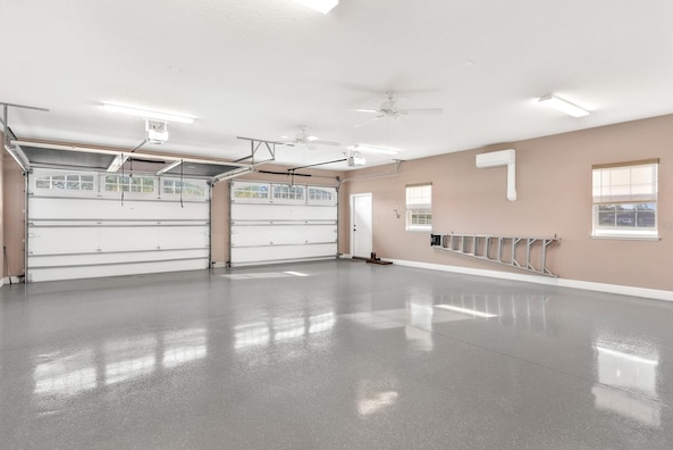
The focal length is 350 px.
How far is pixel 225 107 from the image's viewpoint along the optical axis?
493cm

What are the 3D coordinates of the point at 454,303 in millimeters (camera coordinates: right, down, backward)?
(1721, 1148, -5124)

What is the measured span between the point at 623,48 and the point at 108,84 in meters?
5.28

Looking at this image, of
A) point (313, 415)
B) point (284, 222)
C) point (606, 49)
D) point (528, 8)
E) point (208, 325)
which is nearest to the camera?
point (313, 415)

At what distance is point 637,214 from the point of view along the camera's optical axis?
18.3 feet

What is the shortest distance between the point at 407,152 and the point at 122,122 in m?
5.74

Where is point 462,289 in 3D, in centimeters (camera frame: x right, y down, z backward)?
(223, 114, -623)

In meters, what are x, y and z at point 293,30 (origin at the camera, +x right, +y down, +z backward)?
(-0.35, -1.60, -2.91)

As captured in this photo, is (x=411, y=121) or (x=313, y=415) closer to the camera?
(x=313, y=415)

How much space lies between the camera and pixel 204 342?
3.48 m

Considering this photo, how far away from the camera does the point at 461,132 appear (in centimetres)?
633

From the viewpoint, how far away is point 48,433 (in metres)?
2.00

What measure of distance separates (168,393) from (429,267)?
23.8 feet

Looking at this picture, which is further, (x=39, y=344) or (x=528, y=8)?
(x=39, y=344)

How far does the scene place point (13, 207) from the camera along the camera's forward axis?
673 centimetres

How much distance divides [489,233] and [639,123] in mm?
3078

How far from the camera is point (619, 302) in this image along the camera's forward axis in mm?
5096

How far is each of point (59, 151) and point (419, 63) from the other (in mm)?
5431

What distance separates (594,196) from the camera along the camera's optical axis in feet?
19.7

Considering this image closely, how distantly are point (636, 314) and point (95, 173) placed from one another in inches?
376

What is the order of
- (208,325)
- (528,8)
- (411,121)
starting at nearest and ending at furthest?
(528,8), (208,325), (411,121)

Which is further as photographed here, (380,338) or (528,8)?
(380,338)

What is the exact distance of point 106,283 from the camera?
6.78 metres
